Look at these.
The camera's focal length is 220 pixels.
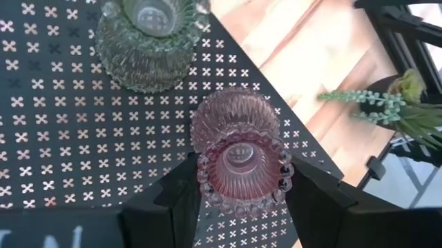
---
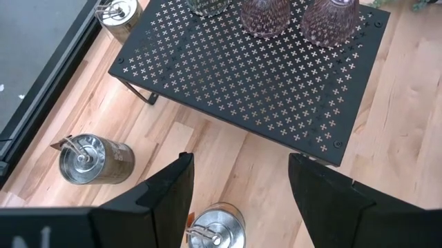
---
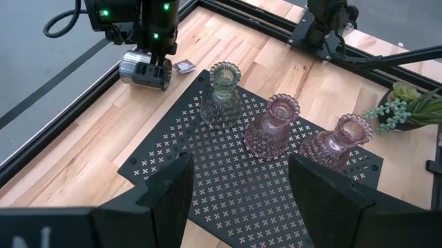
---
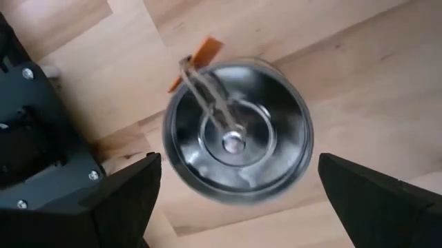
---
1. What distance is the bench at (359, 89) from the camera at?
Around 17.6 centimetres.
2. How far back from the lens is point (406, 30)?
Roughly 15.9 centimetres.
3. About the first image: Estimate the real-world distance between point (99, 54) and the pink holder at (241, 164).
roughly 12.0 centimetres
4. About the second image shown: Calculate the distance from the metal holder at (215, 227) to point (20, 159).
roughly 42.0 centimetres
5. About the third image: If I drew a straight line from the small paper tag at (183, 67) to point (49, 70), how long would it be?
Looks like 161.2 centimetres.
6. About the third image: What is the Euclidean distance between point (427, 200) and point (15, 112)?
Somewhere around 204.6 centimetres.
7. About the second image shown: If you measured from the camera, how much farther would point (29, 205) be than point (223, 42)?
Just about 11.0 centimetres.
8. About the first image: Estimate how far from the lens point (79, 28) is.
The depth is 14.6 centimetres.
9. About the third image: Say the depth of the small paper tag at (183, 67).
Looks like 56.6 centimetres.
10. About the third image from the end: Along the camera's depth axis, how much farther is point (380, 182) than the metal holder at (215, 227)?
8.0 centimetres farther.
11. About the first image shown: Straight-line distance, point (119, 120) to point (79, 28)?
Roughly 6.6 centimetres.
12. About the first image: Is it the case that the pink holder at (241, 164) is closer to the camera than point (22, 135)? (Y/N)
Y
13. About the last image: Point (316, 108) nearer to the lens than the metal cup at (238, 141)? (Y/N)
N
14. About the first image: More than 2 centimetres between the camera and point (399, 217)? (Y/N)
Y
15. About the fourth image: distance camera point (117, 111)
Point (117, 111) sits about 22.0 centimetres away.
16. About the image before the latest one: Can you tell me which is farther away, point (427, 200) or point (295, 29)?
The farther one is point (295, 29).
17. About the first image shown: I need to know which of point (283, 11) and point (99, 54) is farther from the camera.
Point (283, 11) is further.
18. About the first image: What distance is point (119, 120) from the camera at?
It's 16.2 centimetres away.
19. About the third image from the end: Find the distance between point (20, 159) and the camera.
Roughly 43.5 centimetres from the viewpoint.
